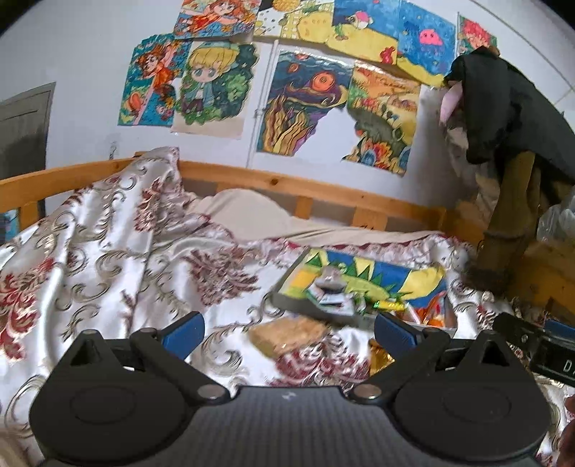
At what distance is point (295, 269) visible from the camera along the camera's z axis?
1.980 feet

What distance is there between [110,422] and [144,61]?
1101mm

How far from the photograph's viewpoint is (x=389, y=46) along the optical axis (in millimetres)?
687

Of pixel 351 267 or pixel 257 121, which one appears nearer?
pixel 351 267

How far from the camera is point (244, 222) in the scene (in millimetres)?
715

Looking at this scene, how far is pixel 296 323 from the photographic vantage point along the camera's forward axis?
0.41m

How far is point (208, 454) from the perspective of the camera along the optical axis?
38mm

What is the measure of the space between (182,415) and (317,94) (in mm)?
909

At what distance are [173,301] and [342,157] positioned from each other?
27.57 inches

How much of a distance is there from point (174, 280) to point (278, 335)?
0.20 meters

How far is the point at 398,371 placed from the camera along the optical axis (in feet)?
0.22

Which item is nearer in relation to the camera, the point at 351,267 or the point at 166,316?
the point at 166,316

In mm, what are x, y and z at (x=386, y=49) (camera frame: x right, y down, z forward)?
(336, -700, 691)

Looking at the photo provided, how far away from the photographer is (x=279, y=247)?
2.226 feet

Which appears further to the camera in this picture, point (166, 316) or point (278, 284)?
point (278, 284)

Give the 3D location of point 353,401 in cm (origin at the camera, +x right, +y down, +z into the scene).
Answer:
(1.6, 3.8, 5.7)

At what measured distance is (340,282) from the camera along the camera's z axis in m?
0.48

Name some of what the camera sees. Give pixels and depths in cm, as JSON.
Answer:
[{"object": "flowered bedspread", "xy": [108, 252], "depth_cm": 39.8}, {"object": "pale brown cracker-like pack", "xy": [288, 334], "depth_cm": 37.3}]
